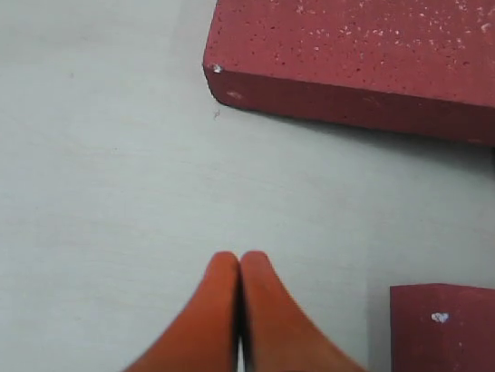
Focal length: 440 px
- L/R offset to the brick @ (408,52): 0.097 meters to the right
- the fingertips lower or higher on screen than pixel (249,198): lower
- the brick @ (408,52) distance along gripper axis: 0.162 meters
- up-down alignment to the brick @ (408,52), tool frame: 0.044 meters up
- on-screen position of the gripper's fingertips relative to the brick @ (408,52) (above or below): below
